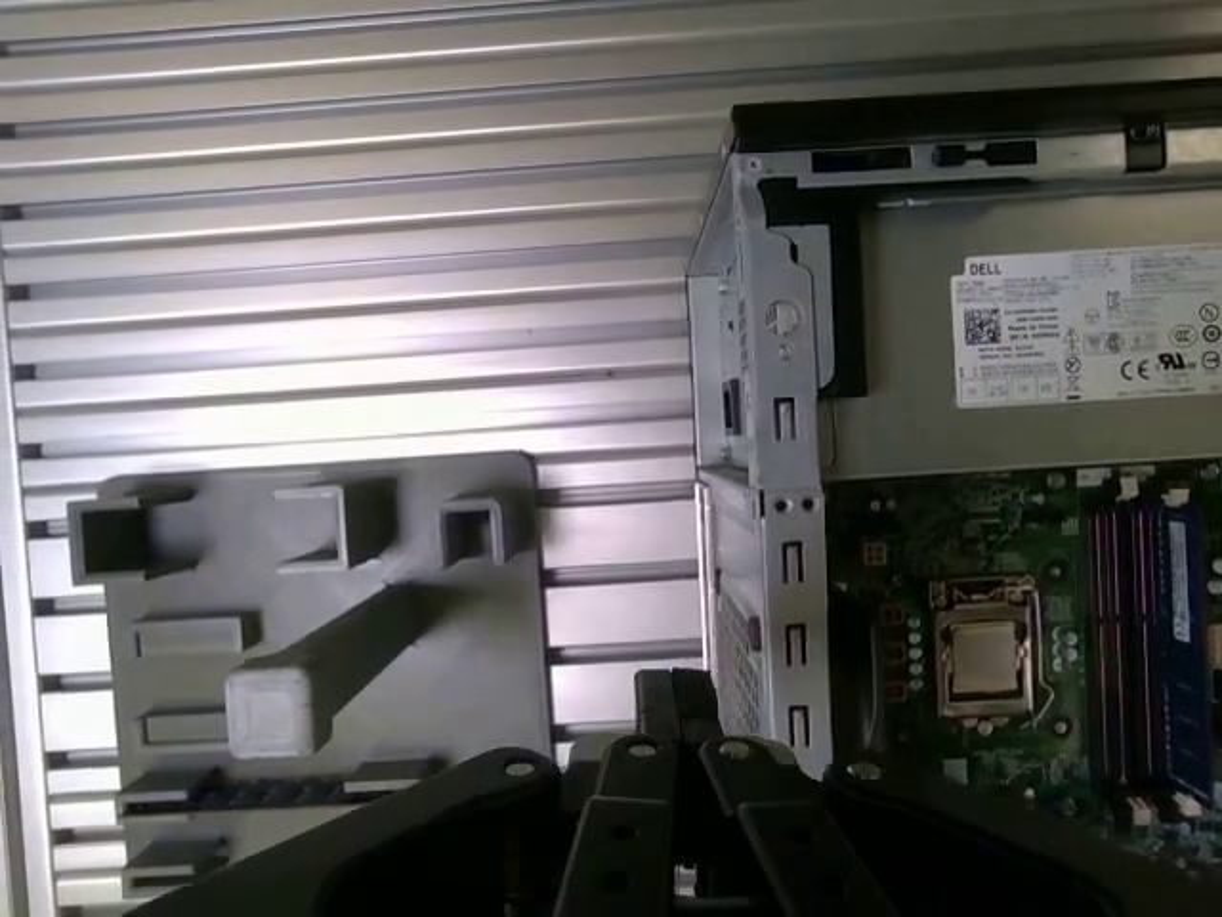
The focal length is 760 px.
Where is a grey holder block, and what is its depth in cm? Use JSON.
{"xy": [358, 507], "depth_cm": 34.5}
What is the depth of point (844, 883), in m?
0.082
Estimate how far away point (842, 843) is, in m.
0.089
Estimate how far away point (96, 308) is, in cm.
37.5
